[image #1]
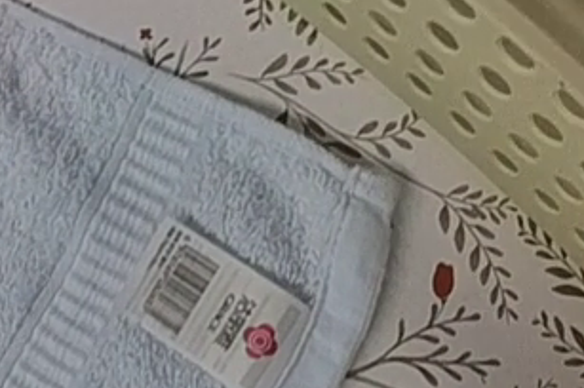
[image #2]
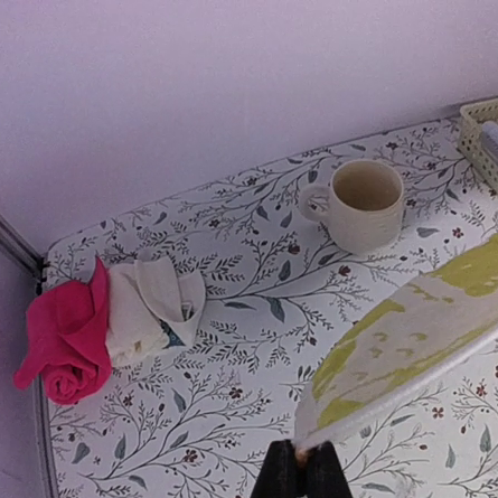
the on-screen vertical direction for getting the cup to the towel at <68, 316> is down
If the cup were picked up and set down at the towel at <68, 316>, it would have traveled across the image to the left.
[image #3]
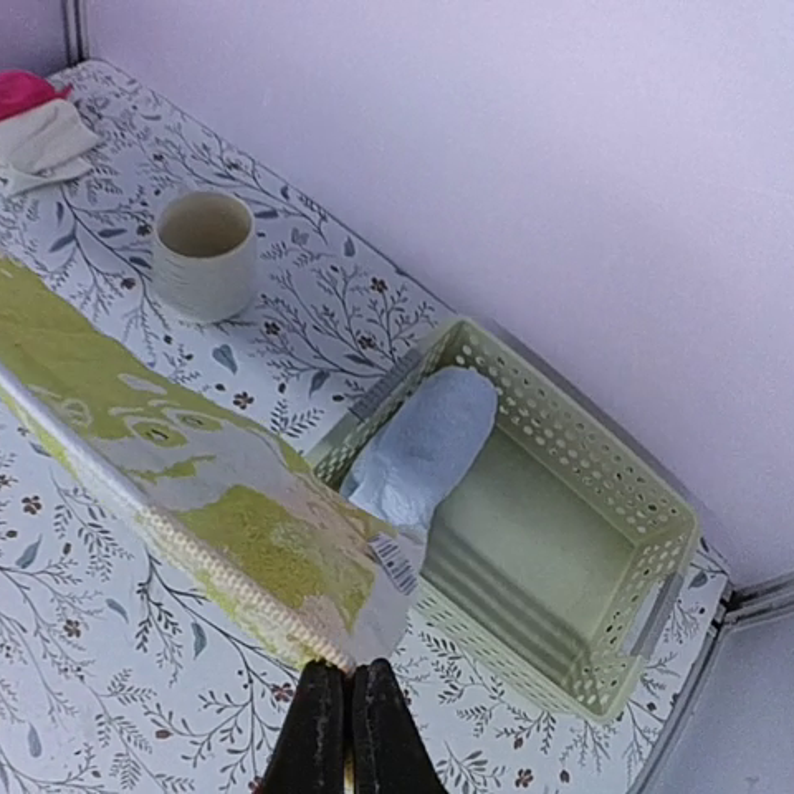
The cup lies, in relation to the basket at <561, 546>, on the left side of it in the image.
